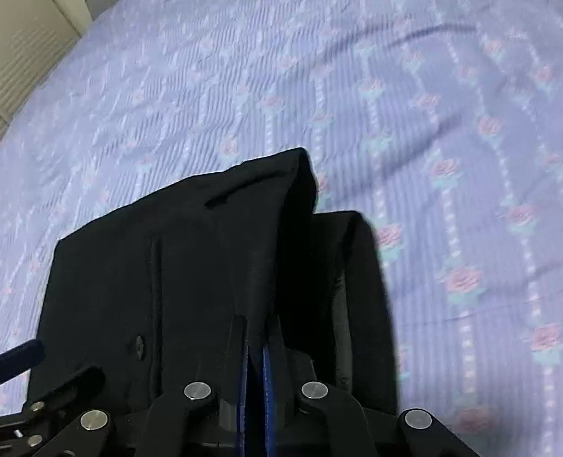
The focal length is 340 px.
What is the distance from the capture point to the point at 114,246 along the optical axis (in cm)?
28.4

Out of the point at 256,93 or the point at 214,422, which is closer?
the point at 214,422

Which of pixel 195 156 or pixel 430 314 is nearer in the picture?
pixel 430 314

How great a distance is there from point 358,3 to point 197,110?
0.946 feet

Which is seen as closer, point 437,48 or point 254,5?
point 437,48

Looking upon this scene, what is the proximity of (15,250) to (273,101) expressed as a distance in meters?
0.413

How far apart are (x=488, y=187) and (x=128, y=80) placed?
1.909ft

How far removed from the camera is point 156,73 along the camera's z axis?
490 millimetres

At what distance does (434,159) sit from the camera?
9.33 inches

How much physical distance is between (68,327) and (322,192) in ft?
0.825

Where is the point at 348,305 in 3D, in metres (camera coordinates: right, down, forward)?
(0.039, 0.044, 0.189)

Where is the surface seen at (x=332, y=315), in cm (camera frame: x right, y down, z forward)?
(2.9, 4.9, 18.5)

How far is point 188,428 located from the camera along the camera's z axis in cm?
6.4

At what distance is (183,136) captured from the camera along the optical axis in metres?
0.360

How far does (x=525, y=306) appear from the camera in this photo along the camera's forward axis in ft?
0.530

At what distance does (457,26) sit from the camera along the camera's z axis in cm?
31.7

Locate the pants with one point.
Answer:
(194, 249)

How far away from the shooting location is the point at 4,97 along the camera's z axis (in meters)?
1.283
